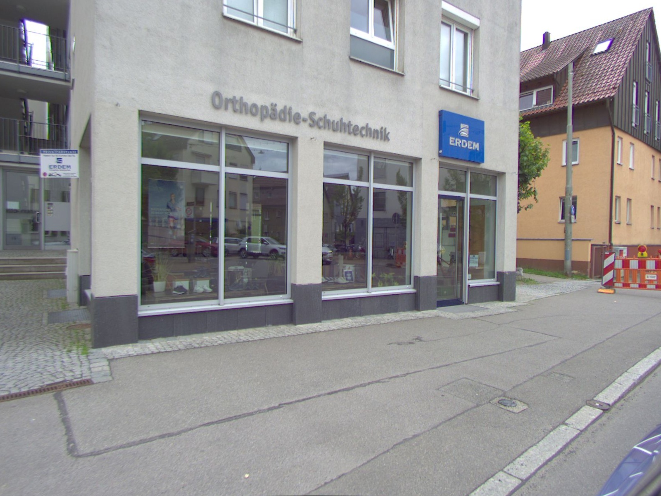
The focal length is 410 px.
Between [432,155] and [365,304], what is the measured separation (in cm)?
321

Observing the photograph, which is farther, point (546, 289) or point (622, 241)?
point (622, 241)

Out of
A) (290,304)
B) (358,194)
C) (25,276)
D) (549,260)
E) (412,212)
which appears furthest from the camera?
(549,260)

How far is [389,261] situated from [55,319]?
11.1 meters

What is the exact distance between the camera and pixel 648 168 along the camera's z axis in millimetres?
22702

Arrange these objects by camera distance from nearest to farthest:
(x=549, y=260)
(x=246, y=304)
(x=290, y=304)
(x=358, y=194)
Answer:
(x=246, y=304)
(x=290, y=304)
(x=358, y=194)
(x=549, y=260)

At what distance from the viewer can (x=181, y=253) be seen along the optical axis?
11341 mm

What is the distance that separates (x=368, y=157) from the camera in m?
7.74

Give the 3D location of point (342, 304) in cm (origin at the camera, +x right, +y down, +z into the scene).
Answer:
(20, 96, 723)

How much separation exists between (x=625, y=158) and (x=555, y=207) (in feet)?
12.2

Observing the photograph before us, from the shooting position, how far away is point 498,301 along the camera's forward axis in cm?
946

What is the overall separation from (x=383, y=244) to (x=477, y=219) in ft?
17.5

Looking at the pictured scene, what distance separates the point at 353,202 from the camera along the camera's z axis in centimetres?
1748

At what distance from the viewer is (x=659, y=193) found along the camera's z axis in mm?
24344

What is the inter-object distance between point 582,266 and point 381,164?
1346cm

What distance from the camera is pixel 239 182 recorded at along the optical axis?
1187cm

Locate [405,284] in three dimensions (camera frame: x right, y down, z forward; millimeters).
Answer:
(1473, 689, 8206)

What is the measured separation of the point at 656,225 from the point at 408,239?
901 inches

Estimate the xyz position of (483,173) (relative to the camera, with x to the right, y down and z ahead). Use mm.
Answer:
(3837, -1800, 10430)

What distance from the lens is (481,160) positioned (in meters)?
9.22

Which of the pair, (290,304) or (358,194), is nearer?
(290,304)

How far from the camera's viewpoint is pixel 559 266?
1899cm

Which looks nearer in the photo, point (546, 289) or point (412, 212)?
point (412, 212)
